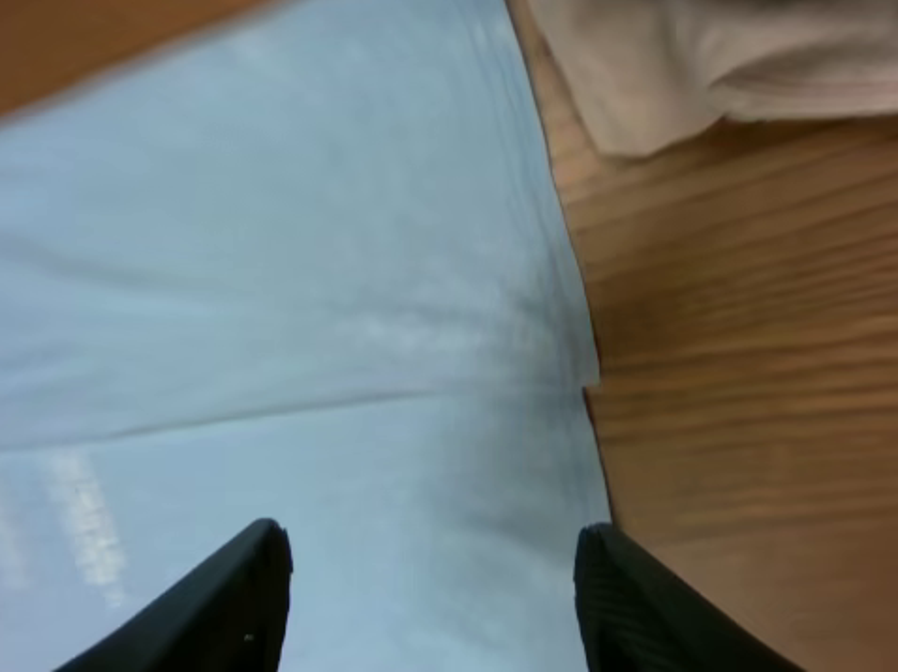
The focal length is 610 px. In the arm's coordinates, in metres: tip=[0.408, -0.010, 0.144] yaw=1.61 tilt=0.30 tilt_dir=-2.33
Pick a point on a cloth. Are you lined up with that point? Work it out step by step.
Cloth: pixel (634, 36)
Spot straight below the gripper: (513, 337)
Offset right in the picture ≈ 0.033 m
Offset up in the picture ≈ 0.098 m
Picture right, in the arm's axes = (cos(yaw), sin(yaw)) = (cos(1.61), sin(1.61)) = (-0.039, 0.999)
Picture up, in the arm's axes = (-sin(yaw), cos(yaw)) = (-0.999, -0.039)
Move = offset right × picture right + offset up × picture up = 0.033 × (-0.039, 0.999) + 0.098 × (-0.999, -0.039) = (-0.099, 0.029) m
Target = tip + move = (0.408, -0.010) + (-0.099, 0.029) = (0.309, 0.019) m
Length of the move = √((-0.099)² + 0.029²) = 0.103 m
Lined up (within 0.02 m)? 0.103 ≥ 0.02, so no
